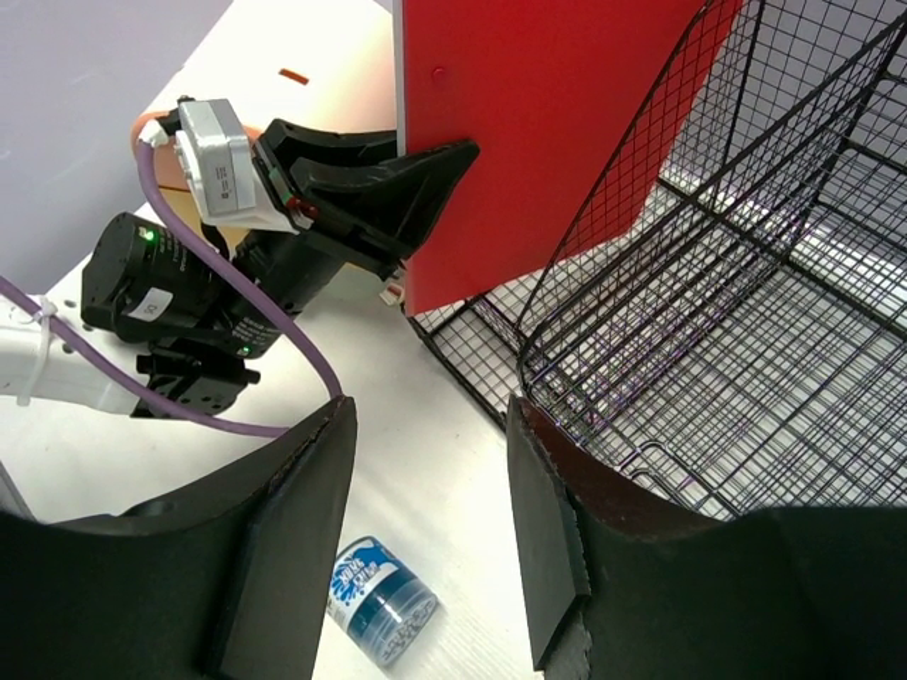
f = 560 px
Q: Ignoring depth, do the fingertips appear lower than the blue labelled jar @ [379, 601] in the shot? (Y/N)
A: N.
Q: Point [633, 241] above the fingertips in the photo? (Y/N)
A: Y.
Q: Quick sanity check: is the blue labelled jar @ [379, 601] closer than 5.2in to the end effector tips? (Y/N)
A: N.
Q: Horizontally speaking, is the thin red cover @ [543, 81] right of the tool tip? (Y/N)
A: Y.
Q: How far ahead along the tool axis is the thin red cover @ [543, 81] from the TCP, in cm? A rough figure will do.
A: 26cm.
